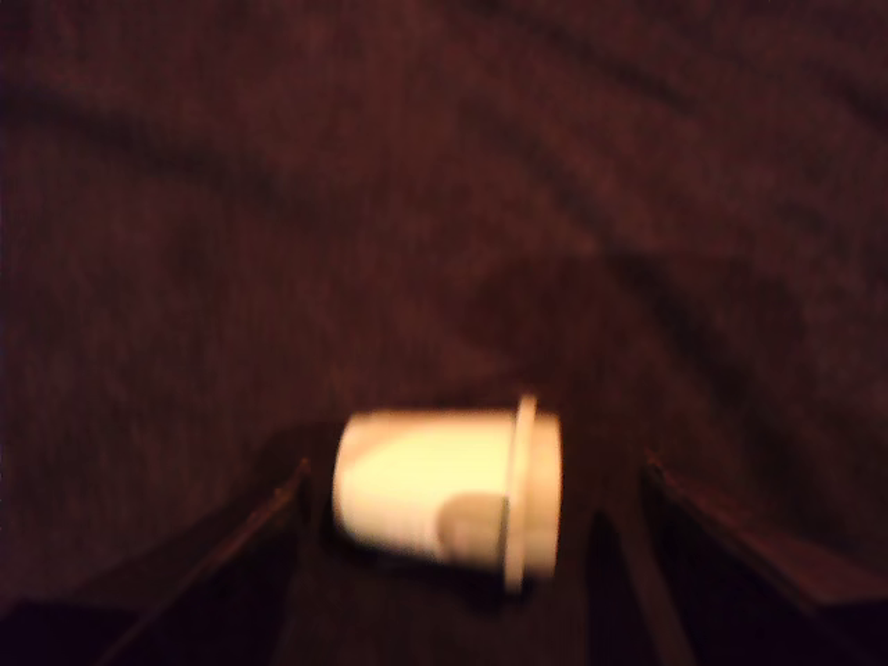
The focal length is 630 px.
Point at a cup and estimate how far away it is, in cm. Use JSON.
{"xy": [458, 489], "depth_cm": 12.0}
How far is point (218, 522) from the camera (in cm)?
10.4
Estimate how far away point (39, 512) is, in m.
0.13
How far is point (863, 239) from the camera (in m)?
0.21
